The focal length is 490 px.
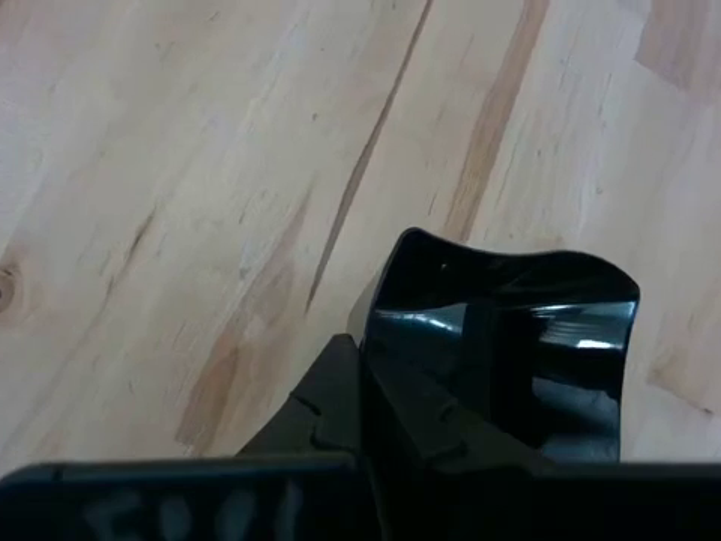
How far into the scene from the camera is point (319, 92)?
0.16 meters

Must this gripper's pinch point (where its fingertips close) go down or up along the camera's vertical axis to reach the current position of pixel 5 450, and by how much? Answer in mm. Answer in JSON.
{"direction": "down", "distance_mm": 29}

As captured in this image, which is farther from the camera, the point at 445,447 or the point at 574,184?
the point at 574,184

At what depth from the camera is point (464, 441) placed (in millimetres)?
64

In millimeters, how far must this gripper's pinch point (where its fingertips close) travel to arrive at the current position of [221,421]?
59

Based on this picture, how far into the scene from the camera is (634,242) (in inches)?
7.81

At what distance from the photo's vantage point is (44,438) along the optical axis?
12.6 centimetres

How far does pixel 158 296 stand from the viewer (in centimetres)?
14.0

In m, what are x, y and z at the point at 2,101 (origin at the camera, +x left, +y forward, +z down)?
(0.104, 0.132, -0.049)

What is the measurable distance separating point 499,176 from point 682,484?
15.5 cm

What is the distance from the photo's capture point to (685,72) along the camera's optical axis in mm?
218

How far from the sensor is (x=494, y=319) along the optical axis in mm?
136

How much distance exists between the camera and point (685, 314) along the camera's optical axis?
0.20 metres

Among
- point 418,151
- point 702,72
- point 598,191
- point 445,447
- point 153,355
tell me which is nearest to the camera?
point 445,447

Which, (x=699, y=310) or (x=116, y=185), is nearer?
(x=116, y=185)

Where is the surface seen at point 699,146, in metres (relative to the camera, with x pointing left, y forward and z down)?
(-0.141, 0.215, -0.052)

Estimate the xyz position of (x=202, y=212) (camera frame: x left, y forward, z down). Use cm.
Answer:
(4.9, 14.7, -1.8)

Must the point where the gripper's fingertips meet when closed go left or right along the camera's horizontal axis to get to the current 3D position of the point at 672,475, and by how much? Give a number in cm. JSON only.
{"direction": "right", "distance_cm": 2.2}

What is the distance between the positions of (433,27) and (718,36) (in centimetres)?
13.8

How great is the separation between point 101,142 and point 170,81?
0.03 m

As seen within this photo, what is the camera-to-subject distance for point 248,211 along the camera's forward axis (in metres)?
0.15

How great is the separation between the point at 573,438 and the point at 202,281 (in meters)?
0.11

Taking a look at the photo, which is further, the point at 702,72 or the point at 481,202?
the point at 702,72

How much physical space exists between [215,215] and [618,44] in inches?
7.01

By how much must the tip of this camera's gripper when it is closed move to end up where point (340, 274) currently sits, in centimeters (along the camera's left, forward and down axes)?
(0.8, 4.9, -1.9)

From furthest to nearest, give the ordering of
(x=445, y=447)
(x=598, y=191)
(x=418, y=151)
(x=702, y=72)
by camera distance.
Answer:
(x=702, y=72) > (x=598, y=191) > (x=418, y=151) > (x=445, y=447)

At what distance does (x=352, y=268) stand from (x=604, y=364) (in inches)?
3.05
